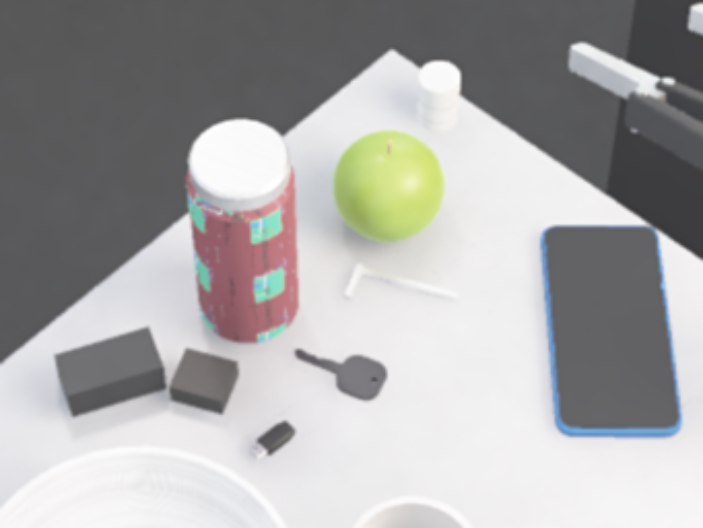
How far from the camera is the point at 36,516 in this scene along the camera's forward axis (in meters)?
1.133

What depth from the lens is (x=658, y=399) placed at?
1.215 metres

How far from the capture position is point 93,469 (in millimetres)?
1140

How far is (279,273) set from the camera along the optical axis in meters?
1.195

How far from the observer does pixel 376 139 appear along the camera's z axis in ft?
4.133

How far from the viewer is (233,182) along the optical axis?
3.723 ft

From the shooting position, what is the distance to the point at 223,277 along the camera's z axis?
1.189m

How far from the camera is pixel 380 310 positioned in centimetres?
126.1
